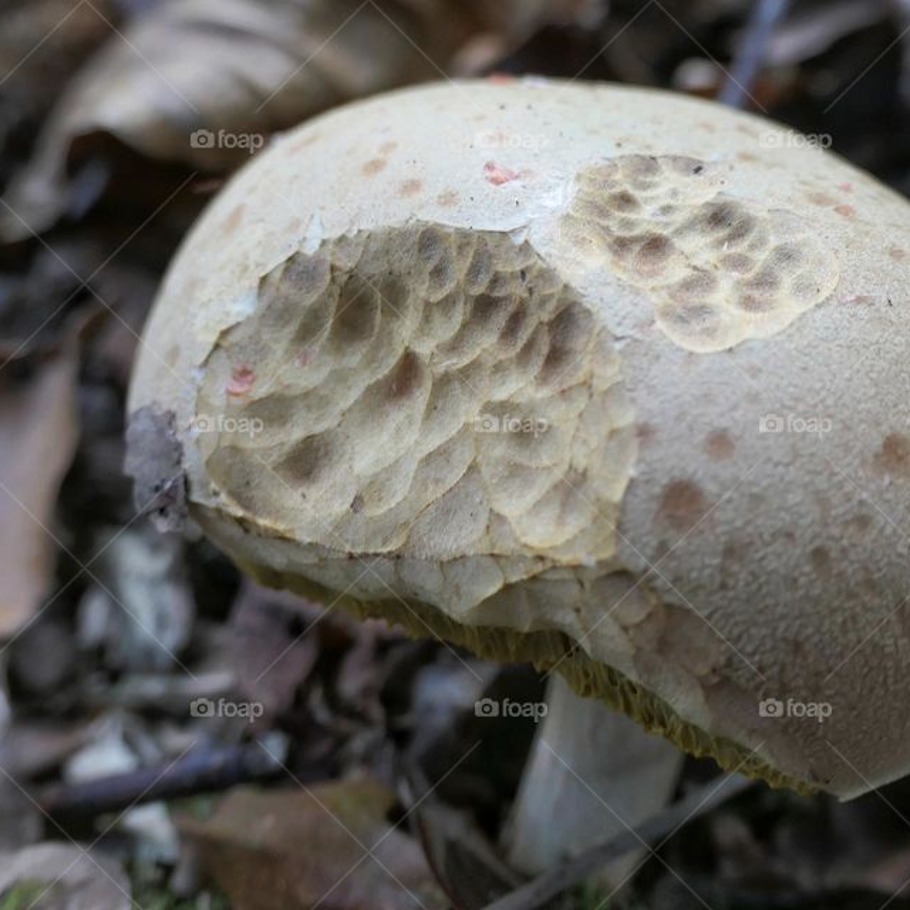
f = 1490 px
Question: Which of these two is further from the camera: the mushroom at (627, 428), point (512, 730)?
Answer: Point (512, 730).

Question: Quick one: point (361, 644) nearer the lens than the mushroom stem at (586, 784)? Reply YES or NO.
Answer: NO.

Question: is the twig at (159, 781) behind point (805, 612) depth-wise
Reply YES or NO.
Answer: YES.

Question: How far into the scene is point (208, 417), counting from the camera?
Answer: Approximately 5.2 inches.

